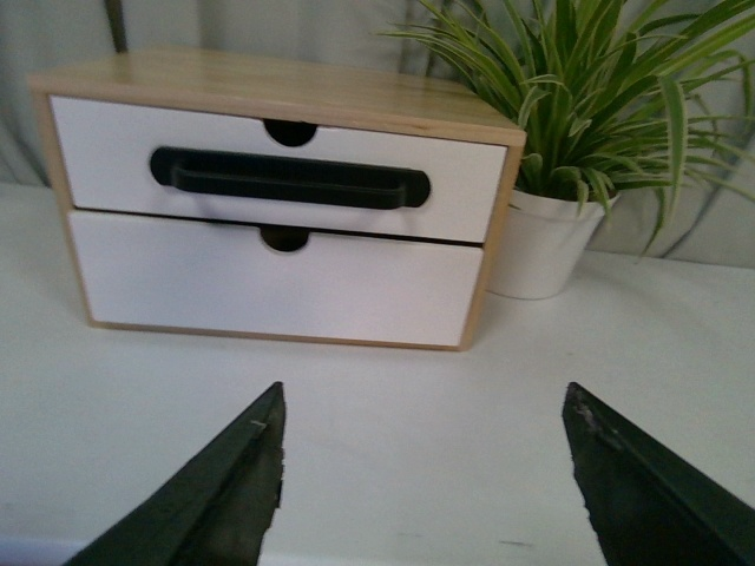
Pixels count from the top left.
What depth does the camera see the plant located at 572,112 at? Reply in plain English.
Depth: 43.0 cm.

Left or right: where is the plant located at 572,112 relative to the jaws? Reply in plain English.
The answer is right.

